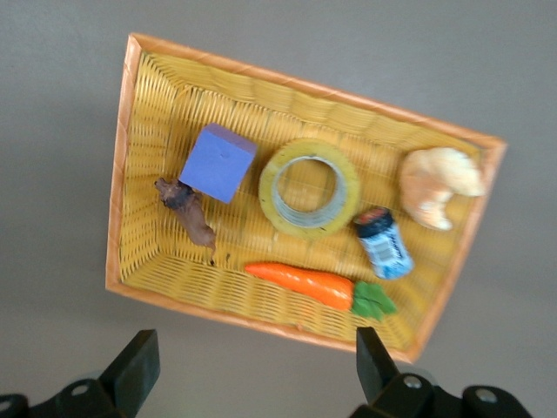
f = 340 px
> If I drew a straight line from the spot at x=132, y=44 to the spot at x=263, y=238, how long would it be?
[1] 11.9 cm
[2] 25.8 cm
2
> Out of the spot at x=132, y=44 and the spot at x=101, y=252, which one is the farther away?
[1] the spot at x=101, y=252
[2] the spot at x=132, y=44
1
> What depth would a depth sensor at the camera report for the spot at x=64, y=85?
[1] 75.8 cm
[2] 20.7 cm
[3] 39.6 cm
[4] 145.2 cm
3
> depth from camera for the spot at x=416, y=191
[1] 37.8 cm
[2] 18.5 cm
1
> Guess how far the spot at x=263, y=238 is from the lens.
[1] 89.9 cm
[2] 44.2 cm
2
